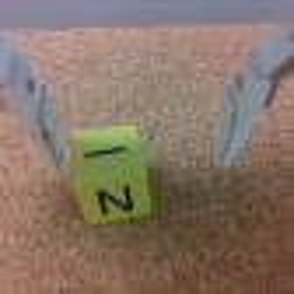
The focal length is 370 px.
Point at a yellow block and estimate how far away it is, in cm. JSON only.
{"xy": [110, 173], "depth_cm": 17.0}
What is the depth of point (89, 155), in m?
0.18
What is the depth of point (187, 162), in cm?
21.8
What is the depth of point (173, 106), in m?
0.25
